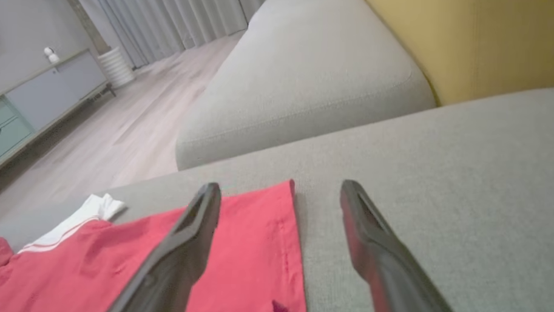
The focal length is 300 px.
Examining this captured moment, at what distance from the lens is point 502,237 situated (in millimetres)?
212

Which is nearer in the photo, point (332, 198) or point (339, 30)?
point (332, 198)

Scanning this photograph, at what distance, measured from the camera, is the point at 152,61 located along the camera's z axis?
3960 mm

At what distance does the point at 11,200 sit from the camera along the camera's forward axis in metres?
1.705

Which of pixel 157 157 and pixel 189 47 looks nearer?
pixel 157 157

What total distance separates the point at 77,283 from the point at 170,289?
315mm

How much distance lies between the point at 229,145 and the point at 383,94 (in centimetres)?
31.7

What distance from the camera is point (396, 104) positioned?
552 millimetres

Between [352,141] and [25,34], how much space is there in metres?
3.413

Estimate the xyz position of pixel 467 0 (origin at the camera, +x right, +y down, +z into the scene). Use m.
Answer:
(0.265, -0.217, 0.416)

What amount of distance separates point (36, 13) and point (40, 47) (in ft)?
1.130

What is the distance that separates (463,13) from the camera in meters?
0.432

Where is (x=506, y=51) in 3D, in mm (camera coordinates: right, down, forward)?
(324, -148, 420)

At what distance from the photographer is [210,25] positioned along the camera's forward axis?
364.1cm

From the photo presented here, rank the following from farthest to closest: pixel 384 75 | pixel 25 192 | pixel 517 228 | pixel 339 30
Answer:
pixel 25 192 > pixel 339 30 > pixel 384 75 > pixel 517 228

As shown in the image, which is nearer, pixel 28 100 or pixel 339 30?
pixel 339 30

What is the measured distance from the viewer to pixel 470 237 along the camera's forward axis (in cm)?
21.9

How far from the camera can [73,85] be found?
8.398 ft

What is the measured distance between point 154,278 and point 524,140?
0.348 metres

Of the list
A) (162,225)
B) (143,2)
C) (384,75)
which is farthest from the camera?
(143,2)

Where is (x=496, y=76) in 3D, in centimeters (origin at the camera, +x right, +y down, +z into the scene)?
(32.7, -11.8, 44.4)

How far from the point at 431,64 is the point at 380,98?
4.57 inches

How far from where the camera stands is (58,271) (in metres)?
0.330
